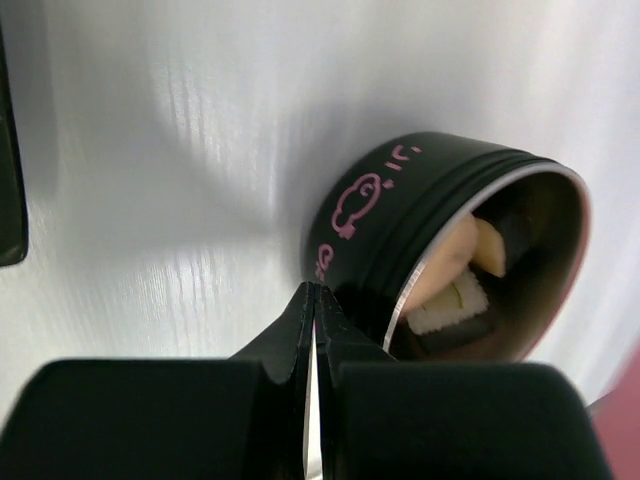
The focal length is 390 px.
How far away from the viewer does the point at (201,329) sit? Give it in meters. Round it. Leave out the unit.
0.17

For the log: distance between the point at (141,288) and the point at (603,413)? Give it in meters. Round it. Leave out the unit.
0.75

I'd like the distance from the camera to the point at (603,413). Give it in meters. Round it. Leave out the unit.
0.62

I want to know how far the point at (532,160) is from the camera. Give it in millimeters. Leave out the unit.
134

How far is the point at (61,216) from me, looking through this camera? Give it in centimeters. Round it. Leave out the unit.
13

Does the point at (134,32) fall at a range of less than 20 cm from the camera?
Yep.

